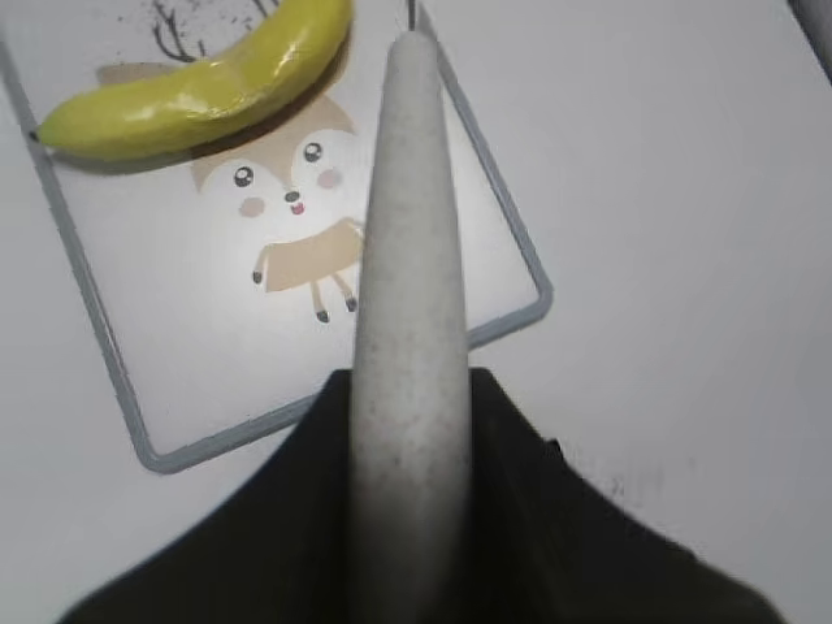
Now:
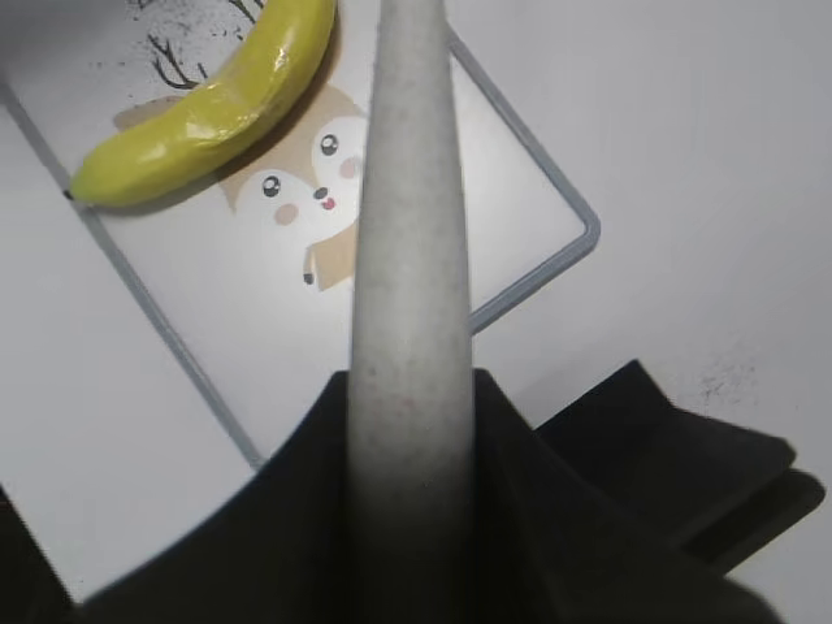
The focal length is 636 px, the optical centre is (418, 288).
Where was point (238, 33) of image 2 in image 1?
[248, 22]
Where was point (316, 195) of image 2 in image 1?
[287, 197]
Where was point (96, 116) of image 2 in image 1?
[80, 63]
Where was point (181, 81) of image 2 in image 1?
[177, 52]
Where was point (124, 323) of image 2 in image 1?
[51, 278]
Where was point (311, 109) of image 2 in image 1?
[302, 114]
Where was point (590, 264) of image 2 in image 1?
[536, 327]
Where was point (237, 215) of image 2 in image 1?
[201, 196]
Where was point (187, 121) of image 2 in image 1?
[182, 91]
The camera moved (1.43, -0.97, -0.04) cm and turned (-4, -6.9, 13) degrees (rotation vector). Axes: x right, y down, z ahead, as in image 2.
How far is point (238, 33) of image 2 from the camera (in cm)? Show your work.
Same point in image 1: (248, 22)
Lens distortion: small
Corrected for the turn = (248, 22) rotated by (4, 6.9, -13) degrees = (264, 15)
Shift in x = 264 - 238 = 26 px
Pixels from centre = 264 - 418 = -154 px
Depth = (focal length * move right - pixels from centre * move ahead) / shift = (636 * 1.43 - (-154) * (-0.04)) / 26 = (909.48 - 6.16) / 26 = 903.32 / 26 = 34.7 cm
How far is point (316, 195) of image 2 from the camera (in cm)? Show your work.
Same point in image 1: (287, 197)
Lens distortion: small
Corrected for the turn = (287, 197) rotated by (4, 6.9, -13) degrees = (342, 177)
Shift in x = 342 - 316 = 26 px
Pixels from centre = 342 - 418 = -76 px
Depth = (focal length * move right - pixels from centre * move ahead) / shift = (636 * 1.43 - (-76) * (-0.04)) / 26 = (909.48 - 3.04) / 26 = 906.44 / 26 = 34.9 cm
